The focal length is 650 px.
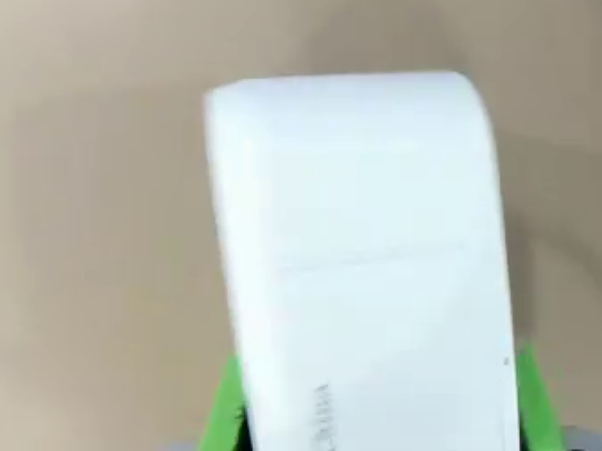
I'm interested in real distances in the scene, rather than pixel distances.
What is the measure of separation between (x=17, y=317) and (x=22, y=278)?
0.039 ft

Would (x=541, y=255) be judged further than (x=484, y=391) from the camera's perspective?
Yes

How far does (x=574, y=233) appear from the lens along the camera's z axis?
0.175 metres

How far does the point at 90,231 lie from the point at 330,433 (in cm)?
10.1

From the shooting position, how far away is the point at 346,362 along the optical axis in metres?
0.108

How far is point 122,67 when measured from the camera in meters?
0.176

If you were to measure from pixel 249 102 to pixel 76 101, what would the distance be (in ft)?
0.286

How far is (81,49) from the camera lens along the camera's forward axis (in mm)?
176

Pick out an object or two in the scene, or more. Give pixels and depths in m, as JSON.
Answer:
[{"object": "tan desk", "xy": [29, 190], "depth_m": 0.178}, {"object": "white rounded-rectangular plastic clock", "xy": [364, 317], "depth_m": 0.108}]

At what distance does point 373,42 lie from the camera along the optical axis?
0.570 feet

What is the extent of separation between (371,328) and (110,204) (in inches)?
3.85

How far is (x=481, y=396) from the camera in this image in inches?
4.27

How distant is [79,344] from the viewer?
0.589 feet

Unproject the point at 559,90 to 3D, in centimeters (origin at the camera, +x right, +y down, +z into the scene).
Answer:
(7.3, -3.9, 17.3)

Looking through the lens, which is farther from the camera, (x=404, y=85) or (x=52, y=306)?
(x=52, y=306)

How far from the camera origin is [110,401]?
7.09 inches

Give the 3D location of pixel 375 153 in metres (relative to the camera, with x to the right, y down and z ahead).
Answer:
(0.013, -0.012, 0.109)
